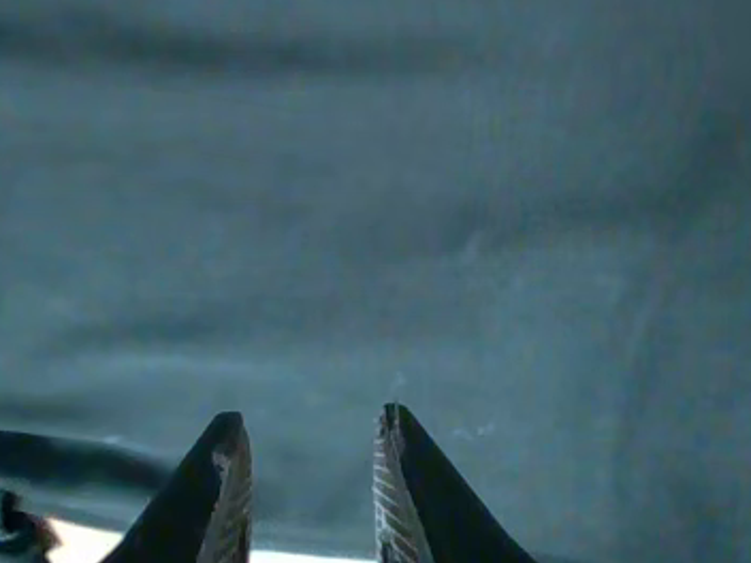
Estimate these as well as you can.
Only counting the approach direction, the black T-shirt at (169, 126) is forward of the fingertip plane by 141 millimetres.
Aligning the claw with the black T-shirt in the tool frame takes 45 millimetres to the left and 3 millimetres up.
